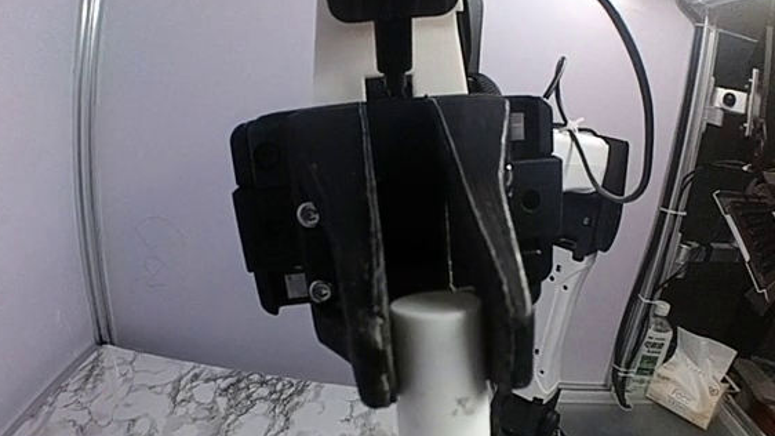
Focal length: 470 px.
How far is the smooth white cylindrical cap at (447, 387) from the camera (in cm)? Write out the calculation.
Physical size: about 1.4 cm
Edge pixels: (401, 390), (486, 385)
Size in the image = sqrt((486 - 401)^2 + (390 - 385)^2) = 85 px
Distance from the camera = focal length * physical size / size in the image = 470 * 1.4 / 85 = 7.7 cm
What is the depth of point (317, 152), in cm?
9.5
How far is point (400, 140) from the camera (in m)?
0.121
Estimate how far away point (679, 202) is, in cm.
70.8
